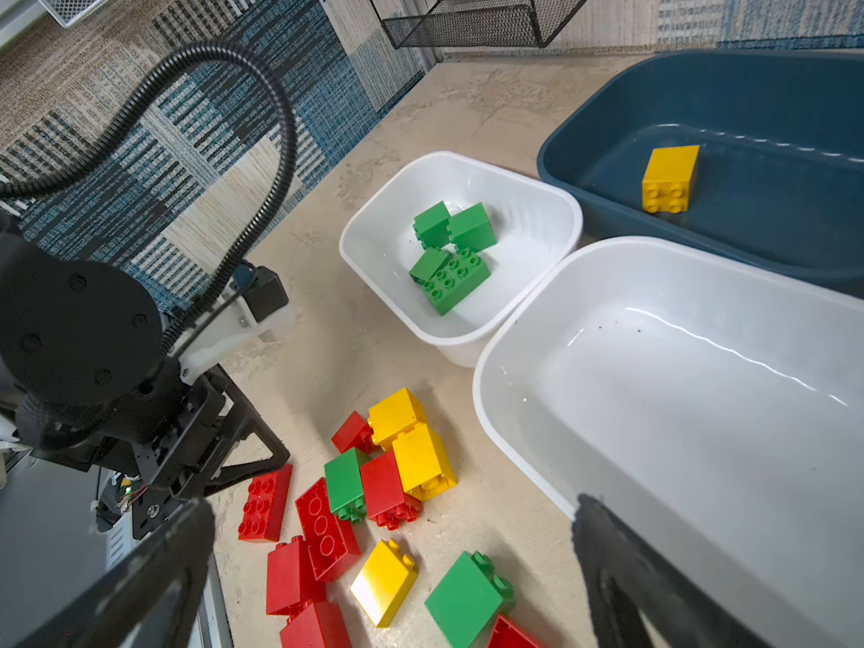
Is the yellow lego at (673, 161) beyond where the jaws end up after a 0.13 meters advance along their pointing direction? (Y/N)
Y

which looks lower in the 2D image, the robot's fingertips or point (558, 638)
In the 2D image, point (558, 638) appears lower than the robot's fingertips.

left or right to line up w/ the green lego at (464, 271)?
Pretty sure it's right.

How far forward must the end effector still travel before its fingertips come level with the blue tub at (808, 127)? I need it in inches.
9.4 inches from the fingertips.

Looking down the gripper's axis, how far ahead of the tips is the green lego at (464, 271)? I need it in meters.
0.285 meters from the fingertips.

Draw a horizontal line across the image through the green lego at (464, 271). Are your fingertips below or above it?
In the image, the fingertips are below the green lego at (464, 271).

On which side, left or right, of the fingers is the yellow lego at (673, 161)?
It's right for the yellow lego at (673, 161).

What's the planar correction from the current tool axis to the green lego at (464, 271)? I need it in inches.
Aligning the claw with the green lego at (464, 271) in the gripper's own frame takes 2.9 inches to the right and 1.8 inches down.

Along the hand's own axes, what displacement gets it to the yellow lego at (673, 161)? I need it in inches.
It's 9.2 inches to the right, 2.1 inches up and 10.2 inches forward in the gripper's frame.

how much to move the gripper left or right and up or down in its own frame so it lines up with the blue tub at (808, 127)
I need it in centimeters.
In the gripper's own frame, pointing the fingers straight at the blue tub at (808, 127) calls for a shift of 31.3 centimeters to the right and 7.9 centimeters up.

